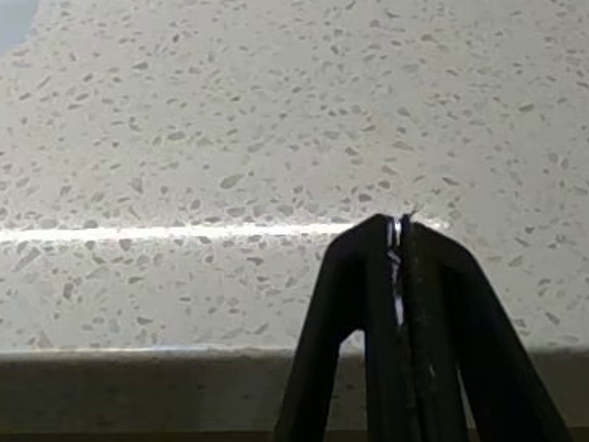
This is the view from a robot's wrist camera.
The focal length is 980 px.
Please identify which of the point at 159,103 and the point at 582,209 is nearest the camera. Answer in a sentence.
Looking at the point at 159,103 and the point at 582,209, the camera sits closer to the point at 582,209.
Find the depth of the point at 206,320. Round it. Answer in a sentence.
From the viewpoint of this photo, the point at 206,320 is 20 centimeters away.
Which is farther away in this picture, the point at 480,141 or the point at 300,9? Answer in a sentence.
Of the two, the point at 480,141 and the point at 300,9, the farther is the point at 300,9.
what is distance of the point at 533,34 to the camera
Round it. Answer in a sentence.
The camera is separated from the point at 533,34 by 26 centimeters.
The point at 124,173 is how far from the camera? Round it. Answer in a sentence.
The estimated depth of the point at 124,173 from the camera is 23 centimeters.
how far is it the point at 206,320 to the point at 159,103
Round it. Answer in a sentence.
As the crow flies, the point at 206,320 to the point at 159,103 is 8 centimeters.
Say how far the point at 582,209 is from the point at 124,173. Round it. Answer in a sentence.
The point at 124,173 lies at a distance from the point at 582,209 of about 10 centimeters.
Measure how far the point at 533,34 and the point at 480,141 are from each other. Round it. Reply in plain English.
Straight-line distance, the point at 533,34 to the point at 480,141: 5 centimeters.
